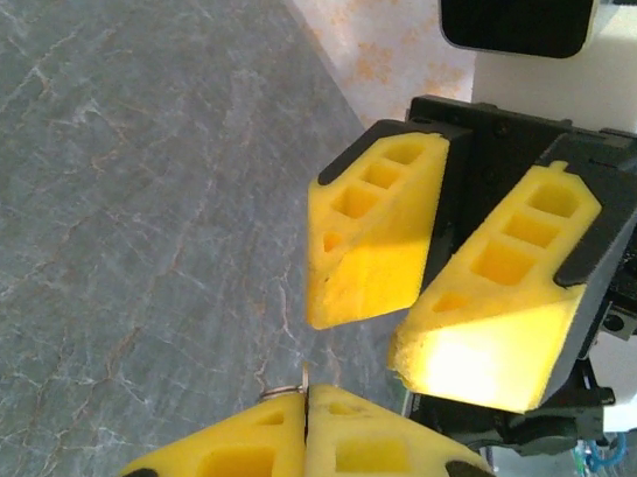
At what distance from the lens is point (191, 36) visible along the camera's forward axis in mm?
373

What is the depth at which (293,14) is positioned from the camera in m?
0.568

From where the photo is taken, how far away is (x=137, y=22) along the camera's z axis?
0.327 m

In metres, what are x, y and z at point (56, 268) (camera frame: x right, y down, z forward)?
(-0.127, 0.015, 0.218)

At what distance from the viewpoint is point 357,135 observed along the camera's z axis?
0.561 metres

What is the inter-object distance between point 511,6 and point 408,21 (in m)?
0.487

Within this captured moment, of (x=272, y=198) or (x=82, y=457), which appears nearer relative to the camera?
(x=82, y=457)

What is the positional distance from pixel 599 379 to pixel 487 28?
1.037 feet

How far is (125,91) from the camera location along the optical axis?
295 millimetres

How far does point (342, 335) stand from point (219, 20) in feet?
0.992

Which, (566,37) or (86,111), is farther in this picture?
(86,111)

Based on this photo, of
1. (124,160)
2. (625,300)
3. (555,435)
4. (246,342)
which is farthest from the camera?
(555,435)

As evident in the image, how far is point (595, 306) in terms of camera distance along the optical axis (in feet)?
0.342

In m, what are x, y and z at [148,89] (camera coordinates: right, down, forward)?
(-0.117, -0.103, 0.312)

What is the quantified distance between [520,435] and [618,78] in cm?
31.4

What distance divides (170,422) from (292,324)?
12.1 centimetres

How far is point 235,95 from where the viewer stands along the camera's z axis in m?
0.390

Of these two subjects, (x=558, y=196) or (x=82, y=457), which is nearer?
(x=558, y=196)

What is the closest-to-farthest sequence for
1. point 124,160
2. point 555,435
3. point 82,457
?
point 82,457 → point 124,160 → point 555,435

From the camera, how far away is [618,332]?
14.9 cm

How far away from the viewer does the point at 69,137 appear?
9.84 inches

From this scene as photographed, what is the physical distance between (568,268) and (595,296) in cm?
1.5

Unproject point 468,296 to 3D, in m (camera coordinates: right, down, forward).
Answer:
(0.030, 0.012, 0.092)
